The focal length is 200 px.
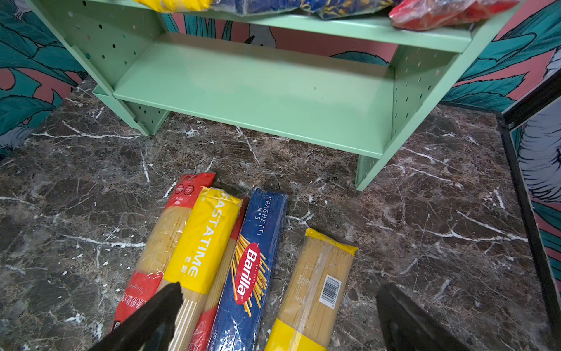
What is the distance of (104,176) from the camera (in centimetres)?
43.3

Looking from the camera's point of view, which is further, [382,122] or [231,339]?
[382,122]

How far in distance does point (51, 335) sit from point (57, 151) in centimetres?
37.3

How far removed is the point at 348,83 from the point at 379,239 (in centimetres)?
27.1

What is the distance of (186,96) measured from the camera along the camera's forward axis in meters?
0.354

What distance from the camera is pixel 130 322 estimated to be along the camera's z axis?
6.9 centimetres

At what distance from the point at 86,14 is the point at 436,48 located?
472 millimetres

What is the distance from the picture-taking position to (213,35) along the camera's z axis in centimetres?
56.3

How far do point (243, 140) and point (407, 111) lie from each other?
32.5cm

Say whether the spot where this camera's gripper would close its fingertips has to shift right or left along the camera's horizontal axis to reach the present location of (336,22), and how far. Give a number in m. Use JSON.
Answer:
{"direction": "right", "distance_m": 0.051}

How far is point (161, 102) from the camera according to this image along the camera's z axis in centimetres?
35.0

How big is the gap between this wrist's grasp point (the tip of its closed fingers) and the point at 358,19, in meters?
0.205

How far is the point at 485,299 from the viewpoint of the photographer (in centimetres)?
31.6

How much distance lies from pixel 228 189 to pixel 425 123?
486mm

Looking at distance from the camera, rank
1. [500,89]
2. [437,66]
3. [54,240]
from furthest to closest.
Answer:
[500,89] > [54,240] > [437,66]

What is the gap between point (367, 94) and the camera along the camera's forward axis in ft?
1.125

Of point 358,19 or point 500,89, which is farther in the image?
point 500,89

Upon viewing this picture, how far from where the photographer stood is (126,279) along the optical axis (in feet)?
1.117

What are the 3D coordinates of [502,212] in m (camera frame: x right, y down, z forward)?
(0.429, 0.056, 0.375)

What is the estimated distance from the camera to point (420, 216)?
1.238 feet

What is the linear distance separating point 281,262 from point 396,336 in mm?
283

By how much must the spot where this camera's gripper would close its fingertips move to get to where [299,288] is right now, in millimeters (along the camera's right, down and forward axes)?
(35, 106, 213)

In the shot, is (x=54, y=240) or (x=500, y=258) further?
(x=54, y=240)

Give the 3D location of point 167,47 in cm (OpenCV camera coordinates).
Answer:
(-23.6, -26.7, 41.9)

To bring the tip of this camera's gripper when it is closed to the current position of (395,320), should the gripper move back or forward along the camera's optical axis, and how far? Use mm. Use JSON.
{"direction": "back", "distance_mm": 18}

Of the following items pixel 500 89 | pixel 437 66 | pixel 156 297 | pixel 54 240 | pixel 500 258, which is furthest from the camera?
pixel 500 89

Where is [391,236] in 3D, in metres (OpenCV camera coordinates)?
(0.209, 0.095, 0.362)
